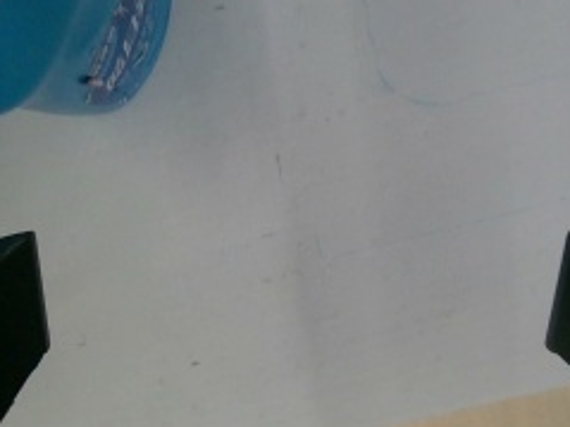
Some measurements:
<question>Let me know the depth of the bottle at column 22, row 34.</question>
<answer>About 111mm</answer>
<question>Let me know the depth of the spot at column 48, row 22.</question>
<answer>About 115mm</answer>
<question>Let me know the depth of the spot at column 306, row 103.</question>
<answer>About 285mm</answer>
<question>Let me know the depth of the spot at column 499, row 299.</question>
<answer>About 325mm</answer>
<question>Let me know the depth of the spot at column 332, row 313.</question>
<answer>About 315mm</answer>
